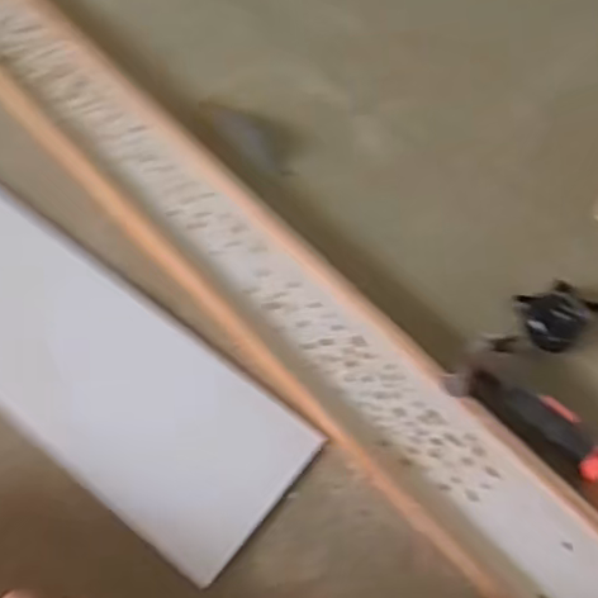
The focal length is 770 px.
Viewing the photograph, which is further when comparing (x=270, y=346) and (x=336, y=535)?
(x=270, y=346)

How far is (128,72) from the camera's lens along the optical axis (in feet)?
2.963

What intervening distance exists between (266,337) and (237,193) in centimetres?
18.1

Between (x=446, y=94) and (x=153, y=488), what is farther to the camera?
(x=446, y=94)

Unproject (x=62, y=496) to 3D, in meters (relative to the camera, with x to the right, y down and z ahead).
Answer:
(-0.185, 0.153, 0.619)

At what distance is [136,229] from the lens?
79.2 cm

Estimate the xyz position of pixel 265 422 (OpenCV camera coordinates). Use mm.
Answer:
(-29, 107, 683)

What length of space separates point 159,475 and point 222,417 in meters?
0.072

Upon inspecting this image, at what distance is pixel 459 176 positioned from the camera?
2.902 ft

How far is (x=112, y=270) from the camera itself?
77.1 centimetres

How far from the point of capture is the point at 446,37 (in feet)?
3.226

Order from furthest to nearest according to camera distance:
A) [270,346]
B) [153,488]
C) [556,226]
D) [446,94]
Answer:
[446,94]
[556,226]
[270,346]
[153,488]

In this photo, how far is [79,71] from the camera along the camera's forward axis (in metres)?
0.893

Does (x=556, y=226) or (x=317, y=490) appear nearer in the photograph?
(x=317, y=490)

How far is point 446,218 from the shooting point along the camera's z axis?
2.783 feet

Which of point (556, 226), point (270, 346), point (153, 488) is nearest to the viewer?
point (153, 488)

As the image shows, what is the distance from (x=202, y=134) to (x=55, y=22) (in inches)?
10.13

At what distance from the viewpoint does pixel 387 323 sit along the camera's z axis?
2.456 feet

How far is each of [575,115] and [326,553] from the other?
61.8cm

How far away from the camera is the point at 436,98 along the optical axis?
939 mm

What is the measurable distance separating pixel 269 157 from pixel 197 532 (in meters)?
0.424

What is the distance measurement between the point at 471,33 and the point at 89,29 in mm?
494

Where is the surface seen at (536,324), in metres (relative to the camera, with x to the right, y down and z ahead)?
(0.231, 0.025, 0.750)
